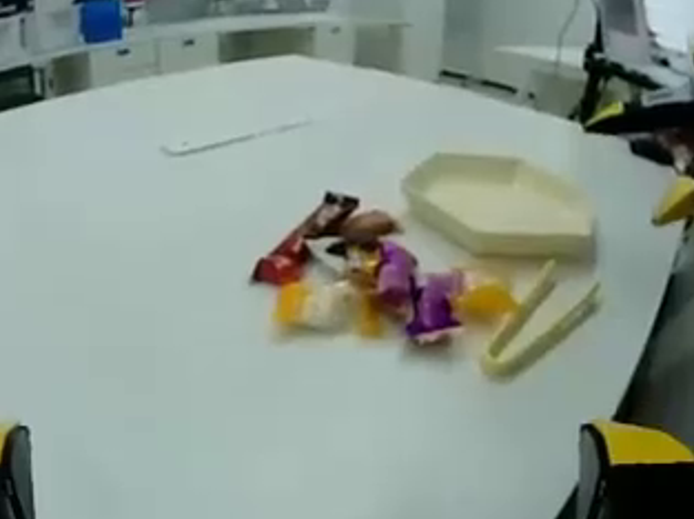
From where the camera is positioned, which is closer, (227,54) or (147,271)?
(147,271)

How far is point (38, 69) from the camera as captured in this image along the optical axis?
2.408 metres

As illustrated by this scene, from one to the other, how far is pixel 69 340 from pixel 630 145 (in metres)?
0.928

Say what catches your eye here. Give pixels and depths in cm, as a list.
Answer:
- container (502, 202): 50.6 cm
- snacks (384, 287): 32.9 cm

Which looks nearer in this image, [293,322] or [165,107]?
[293,322]

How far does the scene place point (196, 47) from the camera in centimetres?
237.6

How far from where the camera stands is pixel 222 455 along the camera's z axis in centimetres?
22.6

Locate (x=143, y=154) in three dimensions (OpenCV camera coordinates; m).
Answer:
(-0.281, -0.145, 0.596)

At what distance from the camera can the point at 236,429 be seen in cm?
24.3

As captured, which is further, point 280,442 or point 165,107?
point 165,107

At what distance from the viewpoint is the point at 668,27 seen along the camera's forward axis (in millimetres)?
3180

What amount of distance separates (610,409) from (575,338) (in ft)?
0.231

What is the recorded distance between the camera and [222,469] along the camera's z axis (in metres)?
0.219

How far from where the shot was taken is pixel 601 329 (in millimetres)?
330

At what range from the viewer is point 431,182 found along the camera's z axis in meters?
0.529

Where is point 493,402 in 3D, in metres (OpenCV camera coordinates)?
(0.091, 0.088, 0.269)

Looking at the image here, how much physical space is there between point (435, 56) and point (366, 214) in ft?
15.222

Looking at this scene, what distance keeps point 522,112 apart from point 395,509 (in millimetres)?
907
